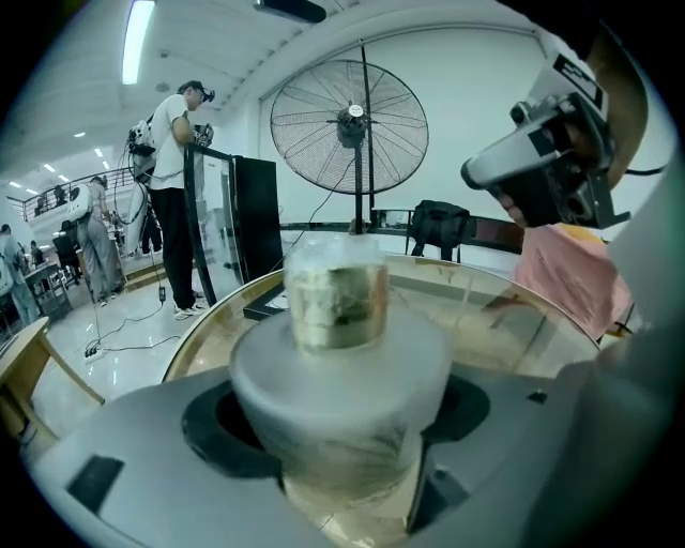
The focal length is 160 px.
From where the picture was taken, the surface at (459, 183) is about 40 in away.
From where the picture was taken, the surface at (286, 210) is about 80 in away.
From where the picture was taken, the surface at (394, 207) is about 54 in away.
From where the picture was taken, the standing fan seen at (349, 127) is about 25 in away.
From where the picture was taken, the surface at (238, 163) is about 35 in away.
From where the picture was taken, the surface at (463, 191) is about 40 in away.
